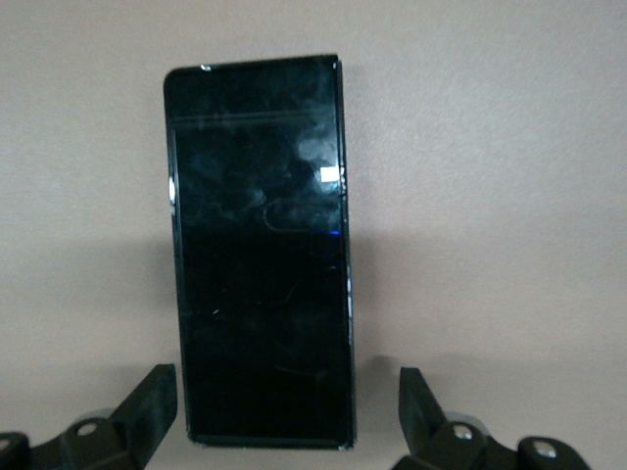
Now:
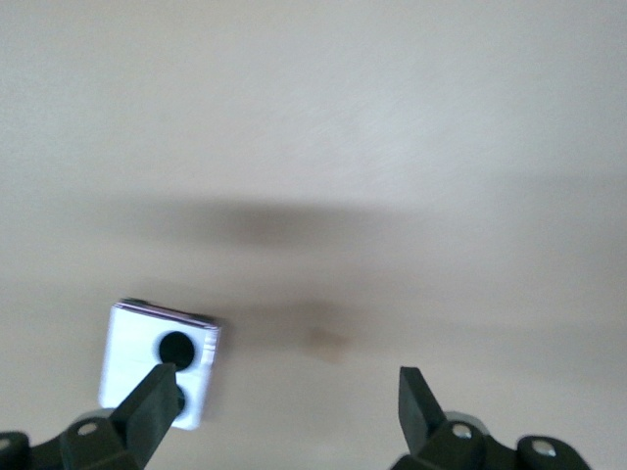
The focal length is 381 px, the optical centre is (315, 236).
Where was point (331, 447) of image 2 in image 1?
out of view
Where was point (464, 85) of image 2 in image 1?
out of view
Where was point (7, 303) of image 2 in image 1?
[103, 298]
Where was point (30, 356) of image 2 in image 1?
hidden
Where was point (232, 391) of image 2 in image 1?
[507, 404]
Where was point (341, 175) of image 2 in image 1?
out of view
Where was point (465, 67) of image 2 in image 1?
out of view
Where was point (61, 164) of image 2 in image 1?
[178, 43]
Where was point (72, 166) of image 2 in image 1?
[198, 43]
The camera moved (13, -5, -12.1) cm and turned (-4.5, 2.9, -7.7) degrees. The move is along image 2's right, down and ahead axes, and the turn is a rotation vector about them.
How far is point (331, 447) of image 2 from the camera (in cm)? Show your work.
Same point in image 1: out of view, so can't triangulate
Estimated depth ≈ 29.7 cm
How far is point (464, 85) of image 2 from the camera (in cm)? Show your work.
Same point in image 1: out of view, so can't triangulate
Estimated depth ≈ 25.2 cm
